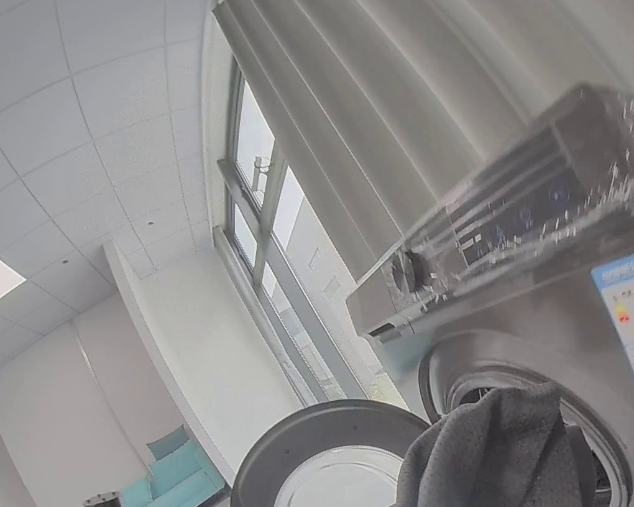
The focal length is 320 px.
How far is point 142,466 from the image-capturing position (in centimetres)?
334.1

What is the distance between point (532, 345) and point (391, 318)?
0.253m

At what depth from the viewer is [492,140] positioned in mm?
695

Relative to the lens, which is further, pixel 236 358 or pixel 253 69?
pixel 236 358

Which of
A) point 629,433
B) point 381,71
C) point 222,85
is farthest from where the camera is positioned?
point 222,85

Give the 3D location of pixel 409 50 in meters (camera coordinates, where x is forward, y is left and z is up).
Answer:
(0.802, -0.206, 0.553)

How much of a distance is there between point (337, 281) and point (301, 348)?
1591mm

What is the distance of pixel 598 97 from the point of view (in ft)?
0.546

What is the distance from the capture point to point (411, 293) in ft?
1.344

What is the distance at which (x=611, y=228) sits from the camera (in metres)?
0.169

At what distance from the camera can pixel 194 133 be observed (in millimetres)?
2862

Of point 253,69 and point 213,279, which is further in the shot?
point 213,279

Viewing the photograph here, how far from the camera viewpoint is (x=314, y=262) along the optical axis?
2638 millimetres

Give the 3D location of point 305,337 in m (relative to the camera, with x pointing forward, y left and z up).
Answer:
(3.503, 0.146, -0.897)

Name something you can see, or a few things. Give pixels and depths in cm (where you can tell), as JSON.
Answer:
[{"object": "garment", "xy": [502, 470]}, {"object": "door", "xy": [324, 493], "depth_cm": 46.4}]

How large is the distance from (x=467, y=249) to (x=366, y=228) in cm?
90.7

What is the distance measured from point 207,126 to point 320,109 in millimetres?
1957

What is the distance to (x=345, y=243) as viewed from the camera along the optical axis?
53.03 inches
